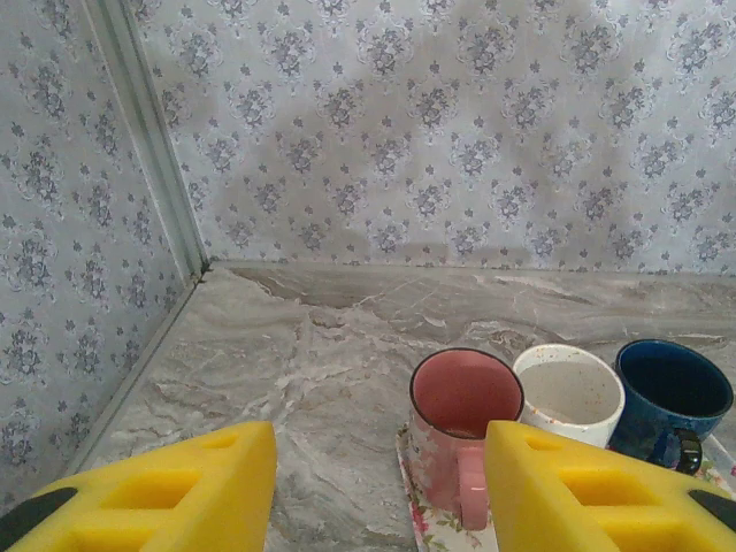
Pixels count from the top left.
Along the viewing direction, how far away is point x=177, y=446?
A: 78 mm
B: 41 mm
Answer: A
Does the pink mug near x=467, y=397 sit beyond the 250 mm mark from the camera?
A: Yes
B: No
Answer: A
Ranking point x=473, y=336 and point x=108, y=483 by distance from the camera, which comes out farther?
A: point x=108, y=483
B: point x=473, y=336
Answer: B
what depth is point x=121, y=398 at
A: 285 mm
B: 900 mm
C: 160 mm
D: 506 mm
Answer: D
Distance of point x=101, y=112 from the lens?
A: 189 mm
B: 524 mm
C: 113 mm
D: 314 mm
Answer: B
